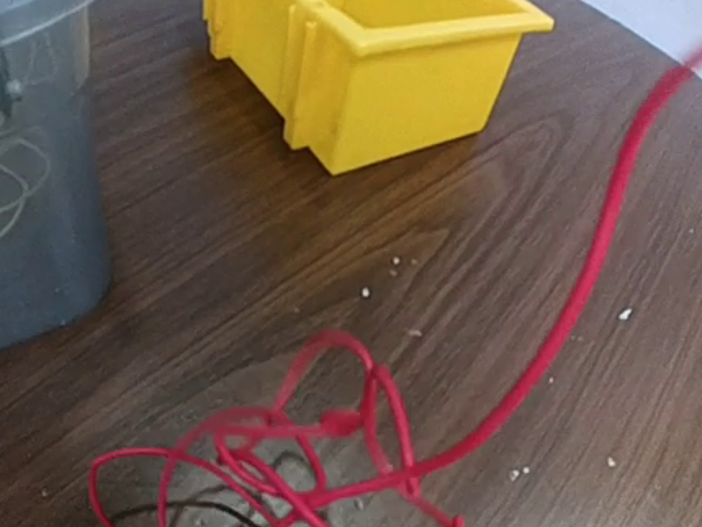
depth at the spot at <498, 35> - 233 millimetres
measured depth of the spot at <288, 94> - 237 millimetres
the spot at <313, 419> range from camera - 182 millimetres
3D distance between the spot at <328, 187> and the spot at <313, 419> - 112 millimetres
